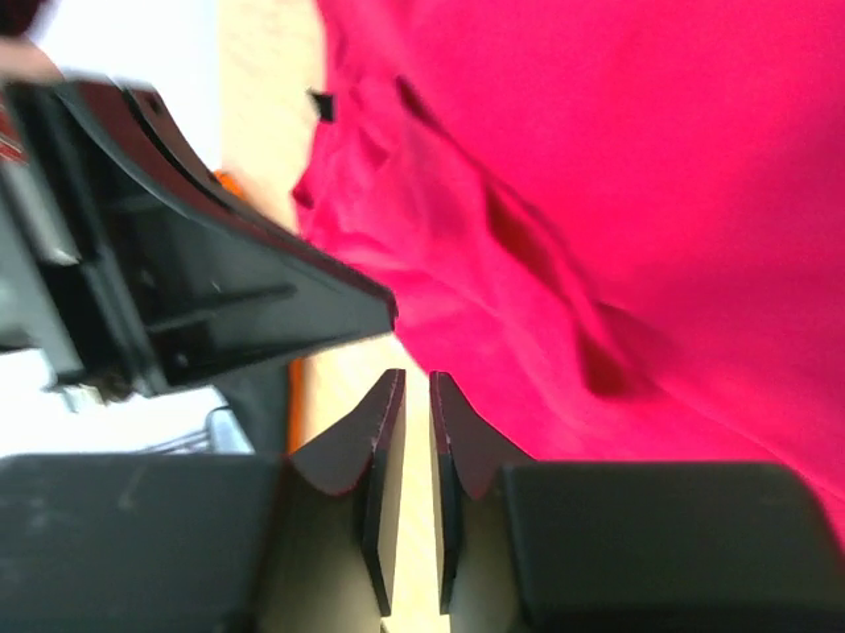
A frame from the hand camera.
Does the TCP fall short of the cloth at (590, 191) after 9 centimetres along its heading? no
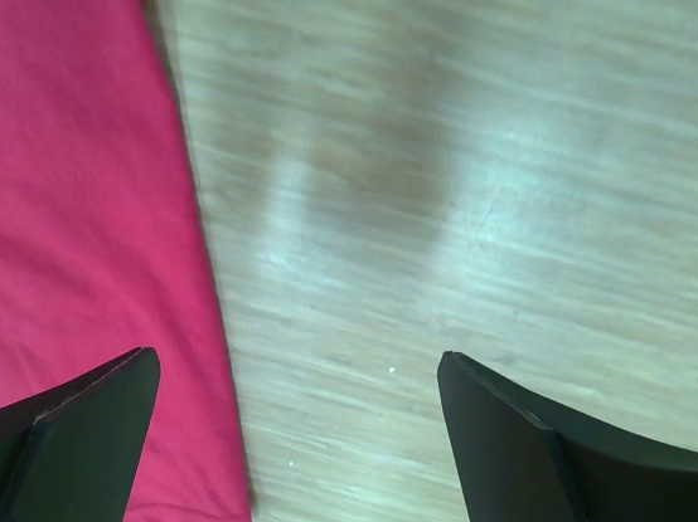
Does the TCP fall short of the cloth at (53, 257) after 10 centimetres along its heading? no
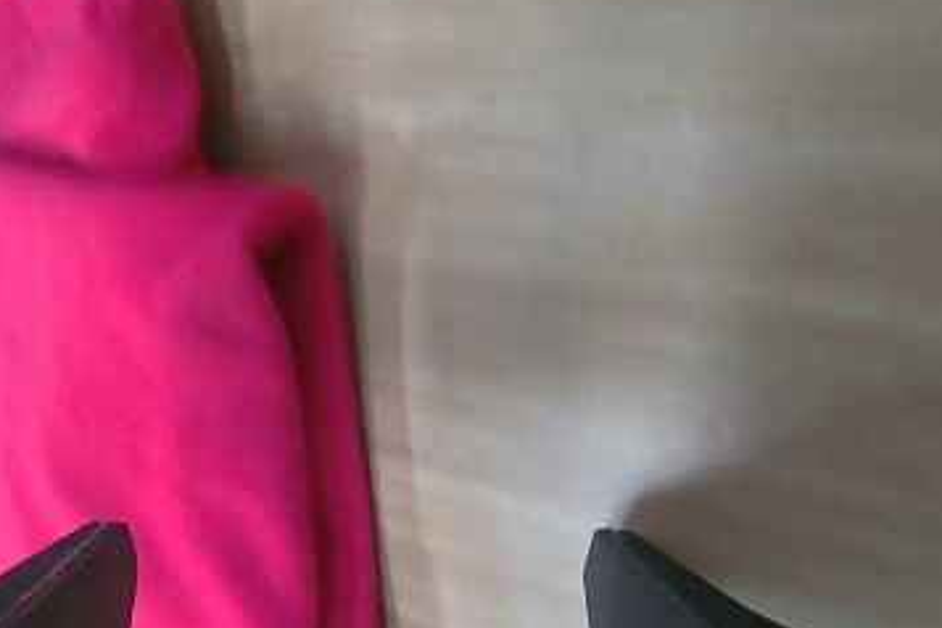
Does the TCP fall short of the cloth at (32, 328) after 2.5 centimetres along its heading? yes
